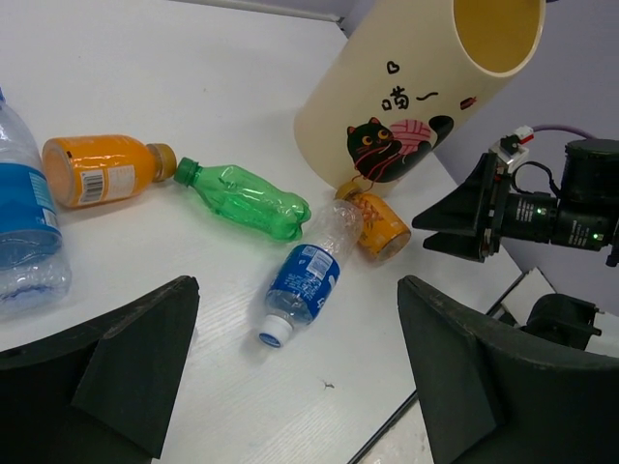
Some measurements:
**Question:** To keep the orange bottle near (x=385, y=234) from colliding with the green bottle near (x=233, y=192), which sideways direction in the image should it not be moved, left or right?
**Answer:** left

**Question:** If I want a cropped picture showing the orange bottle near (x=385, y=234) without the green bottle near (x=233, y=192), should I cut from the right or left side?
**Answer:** left

